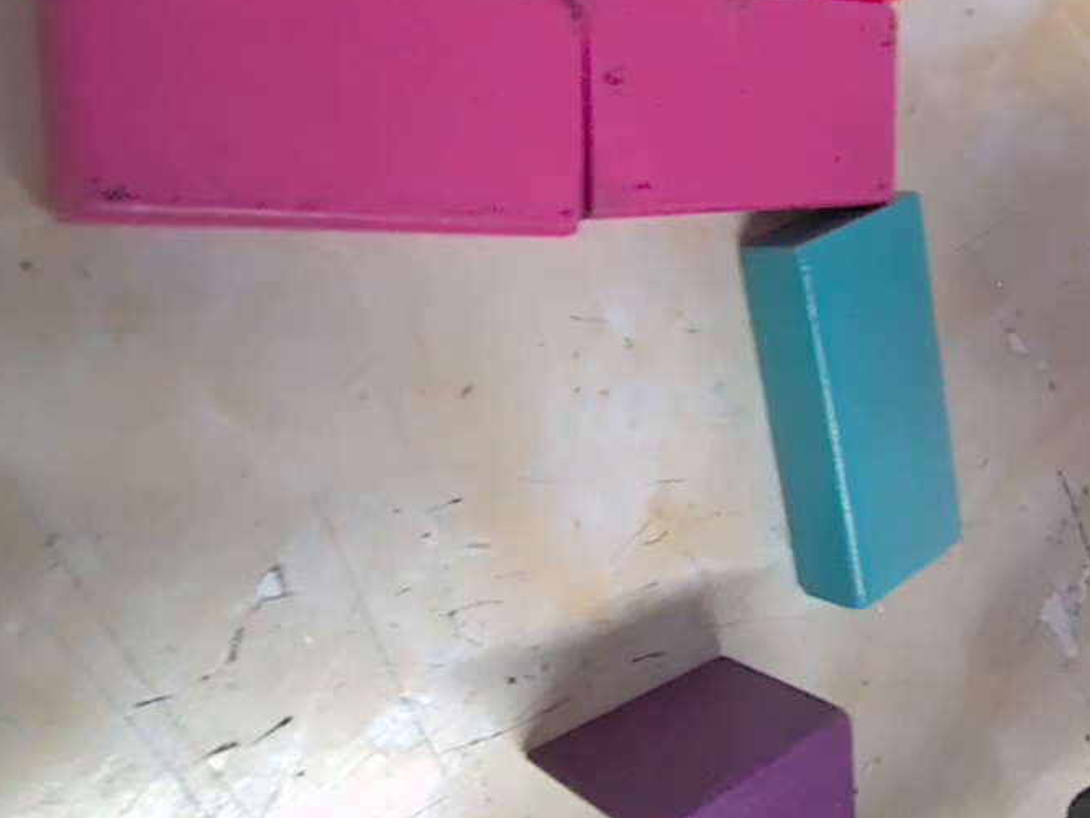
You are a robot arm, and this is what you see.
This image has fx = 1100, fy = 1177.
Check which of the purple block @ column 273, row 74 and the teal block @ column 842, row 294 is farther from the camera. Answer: teal block
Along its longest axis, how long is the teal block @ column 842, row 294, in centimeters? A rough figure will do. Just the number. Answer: 6
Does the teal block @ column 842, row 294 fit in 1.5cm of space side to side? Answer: Nope.
